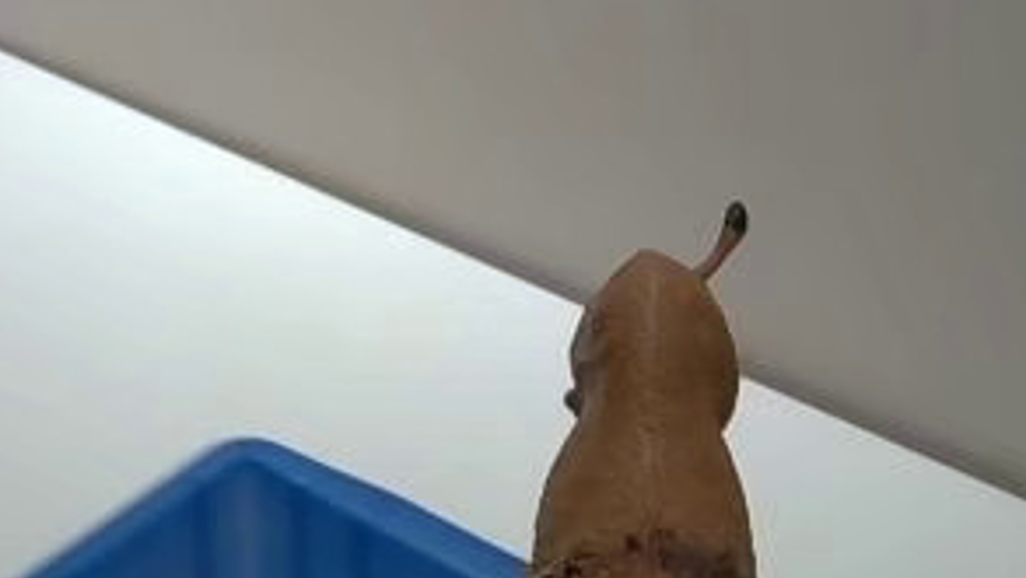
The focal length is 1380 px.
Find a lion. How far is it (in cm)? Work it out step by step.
Pixel: (660, 502)
Opposite edges: (534, 535), (751, 535)
Apparent size = 751 - 534 = 217 px
True size: about 2.6 cm
Distance from the camera = focal length * true size / apparent size = 1380 * 2.6 / 217 = 16.5 cm
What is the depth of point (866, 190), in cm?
52.3
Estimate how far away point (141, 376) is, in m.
0.537
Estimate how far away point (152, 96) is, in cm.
71.4
